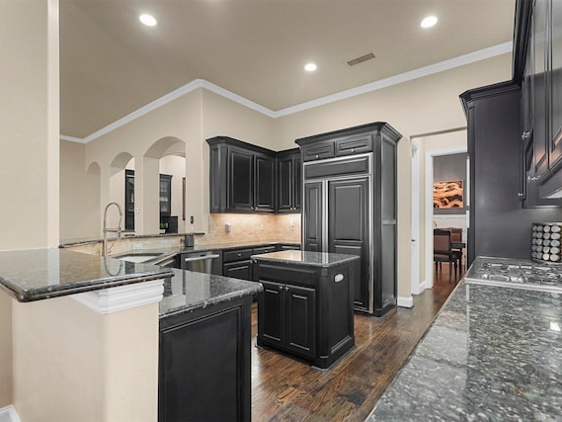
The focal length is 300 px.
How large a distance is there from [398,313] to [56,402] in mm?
3697

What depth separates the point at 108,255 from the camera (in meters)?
2.96

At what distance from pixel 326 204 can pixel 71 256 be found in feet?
10.4

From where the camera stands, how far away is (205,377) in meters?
1.28

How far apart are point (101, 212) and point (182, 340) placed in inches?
301

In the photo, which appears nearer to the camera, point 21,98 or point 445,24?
point 21,98

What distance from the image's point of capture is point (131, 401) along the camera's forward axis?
944mm

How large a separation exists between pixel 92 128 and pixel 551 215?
802 centimetres

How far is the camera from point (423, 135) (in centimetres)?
414

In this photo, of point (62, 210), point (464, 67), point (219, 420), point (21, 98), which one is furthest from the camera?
point (62, 210)

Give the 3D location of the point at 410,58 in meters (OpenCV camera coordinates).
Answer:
(1.68, -1.97, 3.82)

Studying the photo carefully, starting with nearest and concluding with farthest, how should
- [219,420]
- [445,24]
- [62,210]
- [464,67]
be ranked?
1. [219,420]
2. [445,24]
3. [464,67]
4. [62,210]

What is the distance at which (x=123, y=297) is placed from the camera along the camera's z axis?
903mm

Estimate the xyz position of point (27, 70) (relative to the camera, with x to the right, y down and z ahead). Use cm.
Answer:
(-159, -88, 193)

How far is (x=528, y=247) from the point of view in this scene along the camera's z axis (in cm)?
229

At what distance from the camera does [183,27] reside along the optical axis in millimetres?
3302

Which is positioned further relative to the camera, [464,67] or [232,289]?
[464,67]

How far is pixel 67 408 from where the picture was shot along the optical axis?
1164 millimetres

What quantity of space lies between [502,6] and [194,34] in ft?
10.5

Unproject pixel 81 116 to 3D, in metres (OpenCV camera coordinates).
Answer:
(-3.96, -1.89, 6.08)

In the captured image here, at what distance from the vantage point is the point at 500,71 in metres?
3.50

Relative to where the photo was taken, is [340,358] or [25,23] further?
[340,358]

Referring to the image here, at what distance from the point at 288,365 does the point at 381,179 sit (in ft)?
8.15
